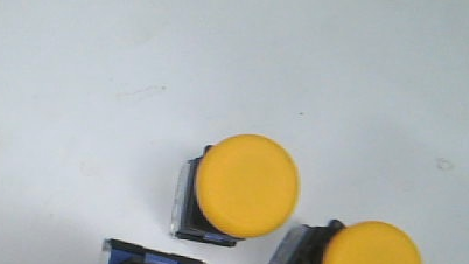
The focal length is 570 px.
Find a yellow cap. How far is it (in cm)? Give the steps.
Position in the image: (247, 174)
Edge pixels: (196, 185), (298, 185)
Apparent size = 298 - 196 = 102 px
Actual size ~ 3.6 cm
Distance from the camera = focal length * actual size / apparent size = 570 * 3.6 / 102 = 20.1 cm
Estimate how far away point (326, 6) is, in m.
0.288
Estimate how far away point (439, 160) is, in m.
0.291
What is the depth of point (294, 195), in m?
0.203
